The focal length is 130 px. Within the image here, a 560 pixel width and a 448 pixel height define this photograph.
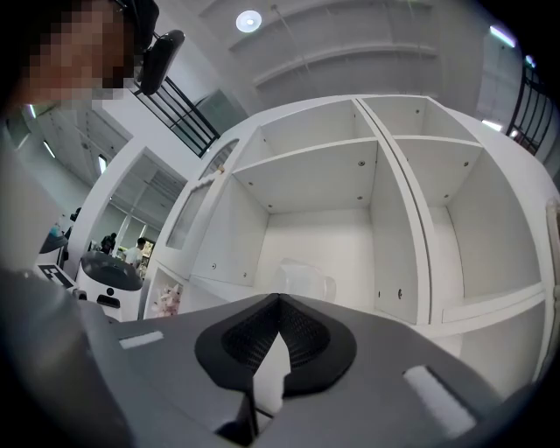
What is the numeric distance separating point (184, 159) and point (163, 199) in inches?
73.60

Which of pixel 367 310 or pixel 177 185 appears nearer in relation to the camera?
pixel 367 310

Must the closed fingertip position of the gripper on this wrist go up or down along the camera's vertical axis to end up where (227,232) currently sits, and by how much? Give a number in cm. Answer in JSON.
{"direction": "up", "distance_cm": 3.2}

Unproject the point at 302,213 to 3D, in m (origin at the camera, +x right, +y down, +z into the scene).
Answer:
(0.082, -0.045, 0.496)

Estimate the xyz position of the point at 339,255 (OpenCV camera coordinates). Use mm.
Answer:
(177, 90, 371)

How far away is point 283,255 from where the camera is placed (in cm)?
45.1

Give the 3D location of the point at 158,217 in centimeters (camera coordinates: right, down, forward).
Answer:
(-441.7, -27.4, 379.7)

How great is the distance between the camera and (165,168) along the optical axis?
1461mm

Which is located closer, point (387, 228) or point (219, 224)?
point (387, 228)

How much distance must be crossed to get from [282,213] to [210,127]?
2854 millimetres

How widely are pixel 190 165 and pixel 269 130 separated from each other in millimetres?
1819

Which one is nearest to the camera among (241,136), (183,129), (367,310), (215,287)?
(215,287)

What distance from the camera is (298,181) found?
0.36 meters

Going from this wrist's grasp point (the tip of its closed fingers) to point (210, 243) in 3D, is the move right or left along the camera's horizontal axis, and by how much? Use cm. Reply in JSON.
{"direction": "left", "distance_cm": 17.1}

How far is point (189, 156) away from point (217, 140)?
815 millimetres

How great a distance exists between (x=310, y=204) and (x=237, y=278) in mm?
341

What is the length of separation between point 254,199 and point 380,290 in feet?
1.53

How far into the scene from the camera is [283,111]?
4.314 ft

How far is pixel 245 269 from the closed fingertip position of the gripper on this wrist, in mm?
345

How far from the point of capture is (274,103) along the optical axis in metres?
3.21

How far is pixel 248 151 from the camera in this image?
17.48 inches

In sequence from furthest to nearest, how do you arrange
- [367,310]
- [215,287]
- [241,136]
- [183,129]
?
1. [183,129]
2. [241,136]
3. [367,310]
4. [215,287]

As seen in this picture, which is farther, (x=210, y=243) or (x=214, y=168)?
(x=214, y=168)

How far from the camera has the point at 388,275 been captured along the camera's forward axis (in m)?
0.20

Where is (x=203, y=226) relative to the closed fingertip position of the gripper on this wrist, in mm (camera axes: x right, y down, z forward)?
(-181, -50, 190)

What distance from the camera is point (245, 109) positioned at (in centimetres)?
264.5

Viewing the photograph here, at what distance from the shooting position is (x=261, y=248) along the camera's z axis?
502 millimetres
